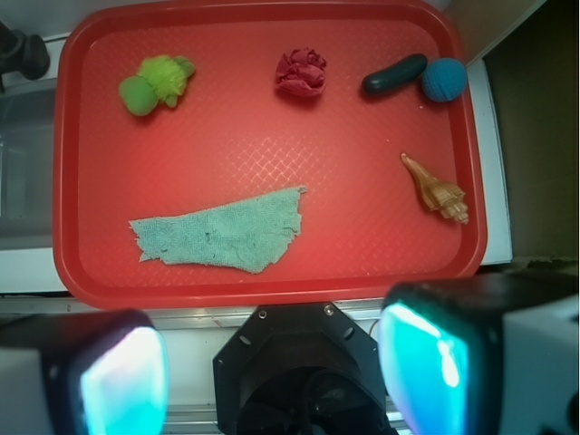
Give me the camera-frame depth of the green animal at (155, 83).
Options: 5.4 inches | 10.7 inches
10.7 inches
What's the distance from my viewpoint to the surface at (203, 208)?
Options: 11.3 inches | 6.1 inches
11.3 inches
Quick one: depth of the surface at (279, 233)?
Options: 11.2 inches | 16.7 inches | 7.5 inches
11.2 inches
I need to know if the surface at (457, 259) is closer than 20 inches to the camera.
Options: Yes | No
Yes
